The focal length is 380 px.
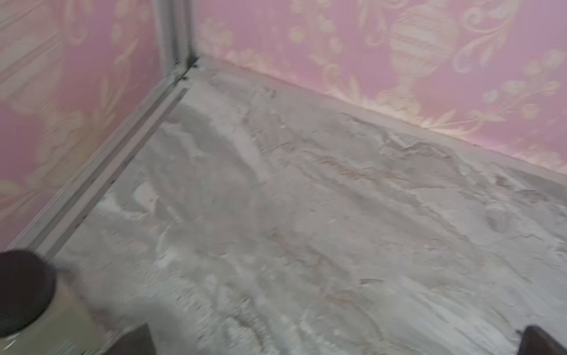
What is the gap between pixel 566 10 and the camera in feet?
1.161

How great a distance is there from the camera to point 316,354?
1.086 ft

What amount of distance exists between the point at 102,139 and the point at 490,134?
50.5 centimetres

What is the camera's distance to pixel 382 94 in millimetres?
513

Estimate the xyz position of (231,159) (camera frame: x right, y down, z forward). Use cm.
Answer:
(-5.6, -2.2, 44.3)

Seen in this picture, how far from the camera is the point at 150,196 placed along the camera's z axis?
1.333ft

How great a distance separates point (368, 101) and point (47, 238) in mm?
396

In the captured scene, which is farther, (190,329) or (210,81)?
(210,81)

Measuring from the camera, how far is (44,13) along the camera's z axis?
1.145 ft

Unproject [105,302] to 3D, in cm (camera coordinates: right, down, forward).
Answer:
(-14.2, 9.3, 34.5)

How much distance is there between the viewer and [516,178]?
1.522 ft

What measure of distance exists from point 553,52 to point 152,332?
19.16 inches

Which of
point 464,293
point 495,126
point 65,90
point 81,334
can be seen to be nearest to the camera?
point 81,334

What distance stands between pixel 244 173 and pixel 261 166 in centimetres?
2.2

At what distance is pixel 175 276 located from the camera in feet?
1.183

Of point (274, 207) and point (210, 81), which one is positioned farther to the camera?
point (210, 81)

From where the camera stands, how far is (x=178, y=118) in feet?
1.551

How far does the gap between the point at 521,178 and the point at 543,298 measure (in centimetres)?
15.6

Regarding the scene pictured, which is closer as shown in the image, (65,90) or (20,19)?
(20,19)

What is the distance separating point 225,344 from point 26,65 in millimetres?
280

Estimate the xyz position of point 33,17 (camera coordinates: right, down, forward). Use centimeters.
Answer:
(-21.0, -13.0, 34.2)

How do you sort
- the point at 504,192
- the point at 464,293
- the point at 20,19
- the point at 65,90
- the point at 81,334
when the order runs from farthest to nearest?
the point at 504,192, the point at 65,90, the point at 464,293, the point at 20,19, the point at 81,334

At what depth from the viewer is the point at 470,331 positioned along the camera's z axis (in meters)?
0.348
